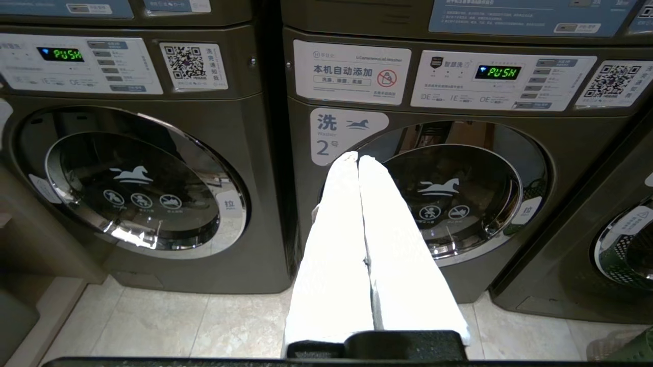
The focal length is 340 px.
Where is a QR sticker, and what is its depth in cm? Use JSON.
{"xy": [194, 59], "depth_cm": 59.0}
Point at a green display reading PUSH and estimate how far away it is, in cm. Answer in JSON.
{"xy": [53, 54], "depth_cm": 58.5}
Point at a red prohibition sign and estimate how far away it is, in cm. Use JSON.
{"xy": [386, 78], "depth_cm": 58.5}
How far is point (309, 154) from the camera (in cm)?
74.5
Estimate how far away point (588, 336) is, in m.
1.213
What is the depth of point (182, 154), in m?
0.762
